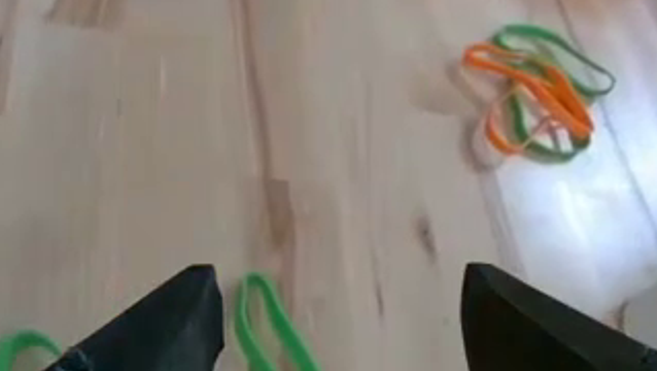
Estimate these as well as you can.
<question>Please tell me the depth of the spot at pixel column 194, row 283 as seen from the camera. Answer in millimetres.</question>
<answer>approximately 96 millimetres</answer>
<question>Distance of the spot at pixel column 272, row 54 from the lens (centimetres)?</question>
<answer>approximately 30.8 centimetres</answer>
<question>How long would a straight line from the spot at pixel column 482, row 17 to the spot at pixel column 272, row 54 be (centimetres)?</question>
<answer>approximately 14.4 centimetres</answer>
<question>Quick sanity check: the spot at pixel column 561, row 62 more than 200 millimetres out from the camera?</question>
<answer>yep</answer>
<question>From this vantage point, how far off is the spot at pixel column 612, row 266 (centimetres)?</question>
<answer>approximately 32.7 centimetres</answer>
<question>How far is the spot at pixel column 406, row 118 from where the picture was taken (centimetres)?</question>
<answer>approximately 32.2 centimetres</answer>
